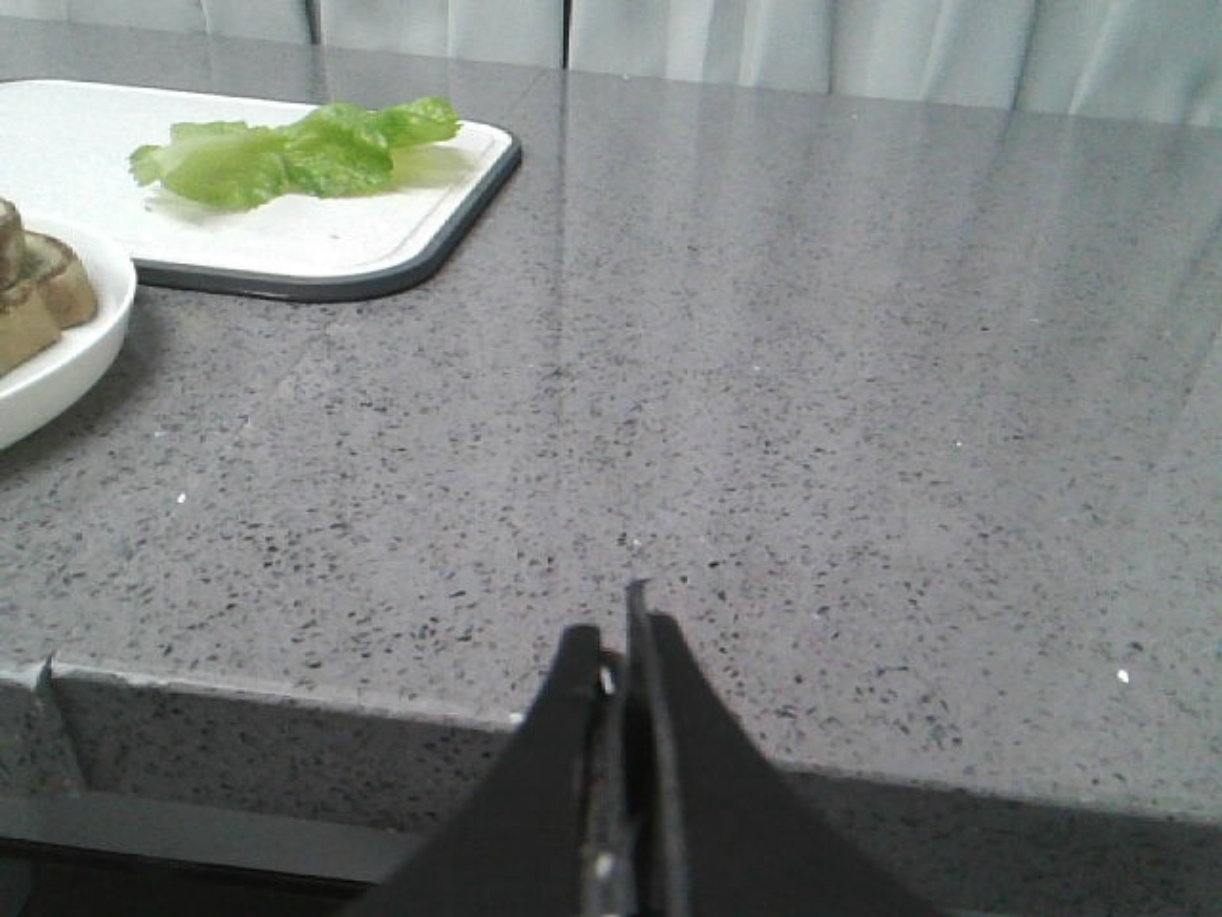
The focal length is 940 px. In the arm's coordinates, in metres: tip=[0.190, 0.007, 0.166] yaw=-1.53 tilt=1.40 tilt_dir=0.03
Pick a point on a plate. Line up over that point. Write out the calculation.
Plate: pixel (44, 386)
Going straight down, the gripper lands: below the image
Error right in the image ≈ -0.149 m
Error up in the image ≈ 0.135 m
Image right, in the arm's axes = (cos(yaw), sin(yaw)) = (cos(-1.53), sin(-1.53)) = (0.041, -0.999)
Image up, in the arm's axes = (-sin(yaw), cos(yaw)) = (0.999, 0.041)
Move = error right · image right + error up · image up = -0.149 · (0.041, -0.999) + 0.135 · (0.999, 0.041) = (0.129, 0.154) m
Goal = tip + move = (0.190, 0.007) + (0.129, 0.154) = (0.319, 0.161) m
Length of the move = √(0.129² + 0.154²) = 0.201 m
Lined up to begin with (within 0.02 m)? 0.201 ≥ 0.02, so no
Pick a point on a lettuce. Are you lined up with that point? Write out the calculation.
Lettuce: pixel (333, 153)
Going straight down, the gripper lands: below the image
Error right in the image ≈ -0.125 m
Error up in the image ≈ 0.347 m
Image right, in the arm's axes = (cos(yaw), sin(yaw)) = (cos(-1.53), sin(-1.53)) = (0.041, -0.999)
Image up, in the arm's axes = (-sin(yaw), cos(yaw)) = (0.999, 0.041)
Move = error right · image right + error up · image up = -0.125 · (0.041, -0.999) + 0.347 · (0.999, 0.041) = (0.342, 0.139) m
Goal = tip + move = (0.190, 0.007) + (0.342, 0.139) = (0.532, 0.146) m
Length of the move = √(0.342² + 0.139²) = 0.369 m
Lined up (within 0.02 m)? 0.369 ≥ 0.02, so no
